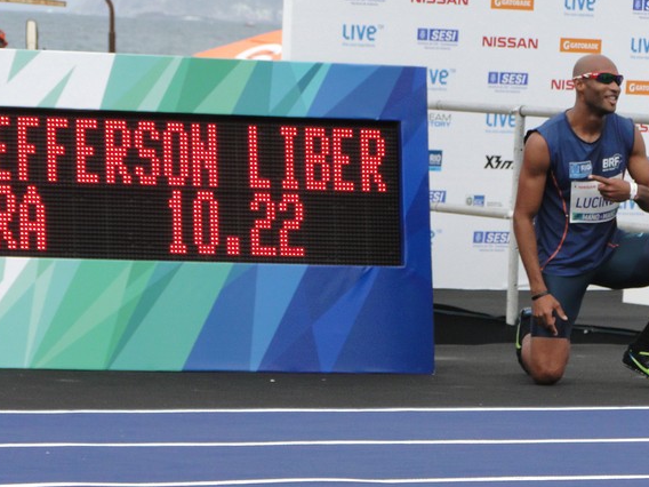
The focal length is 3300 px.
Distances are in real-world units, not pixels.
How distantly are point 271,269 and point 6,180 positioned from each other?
1.45 meters

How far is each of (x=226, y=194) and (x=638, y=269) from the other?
2194mm

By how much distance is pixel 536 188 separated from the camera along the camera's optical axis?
17.1m

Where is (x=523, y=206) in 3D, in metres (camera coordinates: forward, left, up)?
(17.14, -1.04, 0.19)

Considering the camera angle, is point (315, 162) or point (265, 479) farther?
point (315, 162)

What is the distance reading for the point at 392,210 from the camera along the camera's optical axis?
57.2 feet

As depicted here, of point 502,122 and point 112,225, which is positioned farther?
point 502,122

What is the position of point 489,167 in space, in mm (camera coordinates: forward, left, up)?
(30223, -1514, 697)

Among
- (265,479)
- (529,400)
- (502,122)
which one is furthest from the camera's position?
(502,122)

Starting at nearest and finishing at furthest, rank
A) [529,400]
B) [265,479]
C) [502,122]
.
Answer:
[265,479], [529,400], [502,122]

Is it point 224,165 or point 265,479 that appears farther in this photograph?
point 224,165

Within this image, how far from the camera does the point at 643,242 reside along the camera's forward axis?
1741cm

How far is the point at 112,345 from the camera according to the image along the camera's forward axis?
17145mm

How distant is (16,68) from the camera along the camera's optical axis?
17.0m

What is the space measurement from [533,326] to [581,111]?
1188 mm

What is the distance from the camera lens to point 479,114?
30.3 meters

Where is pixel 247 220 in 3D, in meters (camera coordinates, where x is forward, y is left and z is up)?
(17.17, 0.40, 0.12)

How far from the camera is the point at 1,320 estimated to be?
1707cm

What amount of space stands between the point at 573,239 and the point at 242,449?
4.64 m

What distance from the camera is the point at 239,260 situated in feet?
56.5

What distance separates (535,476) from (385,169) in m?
5.41

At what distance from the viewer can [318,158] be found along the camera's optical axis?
56.7 ft

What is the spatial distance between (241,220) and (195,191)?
0.93 feet
